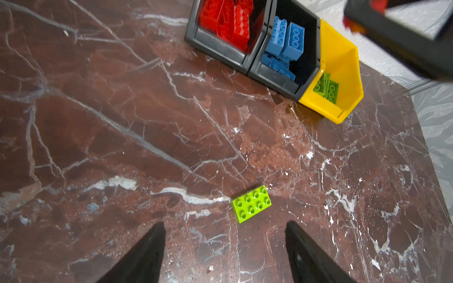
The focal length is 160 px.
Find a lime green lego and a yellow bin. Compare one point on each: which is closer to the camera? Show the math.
Lime green lego: pixel (250, 203), depth ≈ 24.5 cm
Yellow bin: pixel (338, 50), depth ≈ 37.4 cm
Compare the depths: 24.5 < 37.4
Closer: lime green lego
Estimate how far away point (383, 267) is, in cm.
32.7
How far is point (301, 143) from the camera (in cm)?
33.6
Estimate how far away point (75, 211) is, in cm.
17.7
